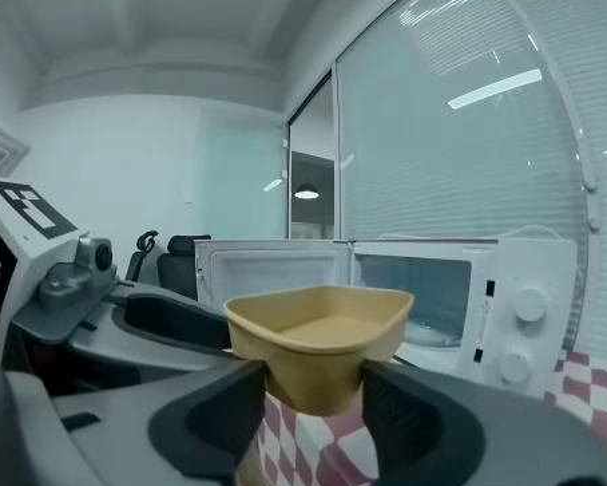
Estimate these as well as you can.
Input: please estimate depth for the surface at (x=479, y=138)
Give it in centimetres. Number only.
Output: 49.4
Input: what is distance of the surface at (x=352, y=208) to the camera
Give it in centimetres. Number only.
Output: 108.2
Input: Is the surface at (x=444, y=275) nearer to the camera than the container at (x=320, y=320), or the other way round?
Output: container at (x=320, y=320)
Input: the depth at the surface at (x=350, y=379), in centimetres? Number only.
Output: 8.6
